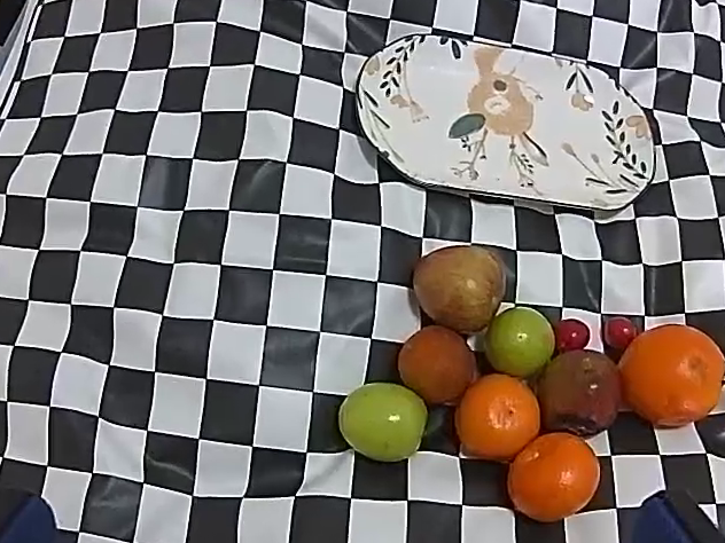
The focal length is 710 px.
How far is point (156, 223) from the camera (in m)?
0.522
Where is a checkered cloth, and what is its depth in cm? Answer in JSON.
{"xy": [220, 314], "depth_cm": 50.4}
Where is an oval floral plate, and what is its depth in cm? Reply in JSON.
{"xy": [505, 119], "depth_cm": 60.3}
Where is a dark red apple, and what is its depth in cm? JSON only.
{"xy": [578, 392], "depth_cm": 47.7}
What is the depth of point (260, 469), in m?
0.481
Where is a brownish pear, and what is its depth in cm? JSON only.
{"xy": [457, 288], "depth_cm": 48.8}
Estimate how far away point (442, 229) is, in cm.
54.0
